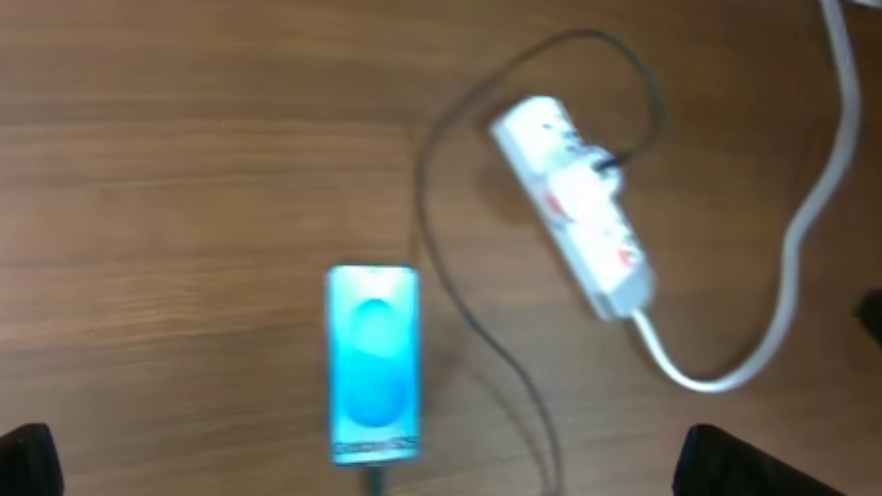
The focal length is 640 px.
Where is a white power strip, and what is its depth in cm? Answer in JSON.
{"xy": [556, 162], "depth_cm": 53.6}
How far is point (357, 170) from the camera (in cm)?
50.4
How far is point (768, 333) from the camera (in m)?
0.646
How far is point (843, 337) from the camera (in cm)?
69.2
